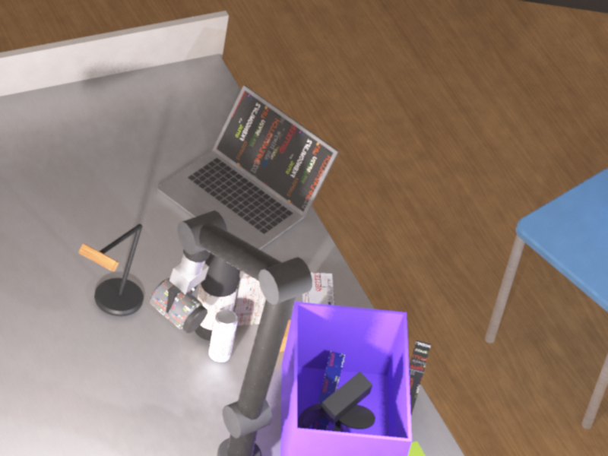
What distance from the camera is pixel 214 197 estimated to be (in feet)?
18.06

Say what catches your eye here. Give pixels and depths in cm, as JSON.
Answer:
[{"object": "jar", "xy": [181, 308], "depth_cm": 491.2}, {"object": "coaster", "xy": [358, 418], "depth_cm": 489.4}]

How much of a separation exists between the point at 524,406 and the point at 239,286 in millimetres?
1230

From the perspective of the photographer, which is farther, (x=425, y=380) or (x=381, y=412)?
(x=425, y=380)

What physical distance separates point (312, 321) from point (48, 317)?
2.082ft

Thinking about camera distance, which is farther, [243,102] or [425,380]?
[425,380]

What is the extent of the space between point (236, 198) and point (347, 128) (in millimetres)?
1259

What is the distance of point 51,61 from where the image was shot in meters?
5.66

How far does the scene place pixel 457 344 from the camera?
615.4 centimetres

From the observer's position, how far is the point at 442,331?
618.0 cm

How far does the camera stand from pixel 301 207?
18.064 feet

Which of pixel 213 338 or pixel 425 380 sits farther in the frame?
pixel 425 380

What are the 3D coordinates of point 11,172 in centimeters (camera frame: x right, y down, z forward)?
(-73.5, -14.0, 548.3)

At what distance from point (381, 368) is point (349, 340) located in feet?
0.42

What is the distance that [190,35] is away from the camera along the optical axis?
19.068ft

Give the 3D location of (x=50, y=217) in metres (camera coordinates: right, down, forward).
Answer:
(-0.625, -0.025, 5.392)

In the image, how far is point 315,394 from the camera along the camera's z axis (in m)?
5.12

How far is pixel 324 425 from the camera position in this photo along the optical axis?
16.430 feet
